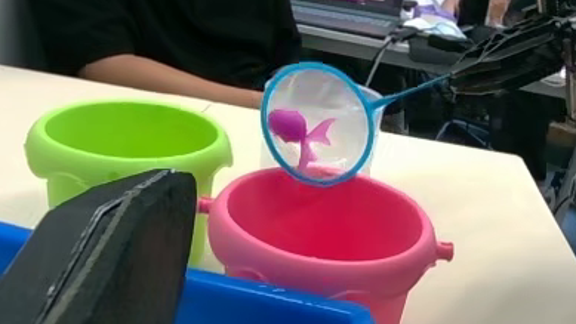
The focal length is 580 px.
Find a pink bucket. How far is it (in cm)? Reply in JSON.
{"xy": [351, 240], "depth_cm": 36.5}
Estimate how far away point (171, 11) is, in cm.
97.8
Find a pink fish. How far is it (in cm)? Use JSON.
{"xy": [286, 122], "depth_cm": 33.3}
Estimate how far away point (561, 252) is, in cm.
52.5
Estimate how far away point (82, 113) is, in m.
0.39
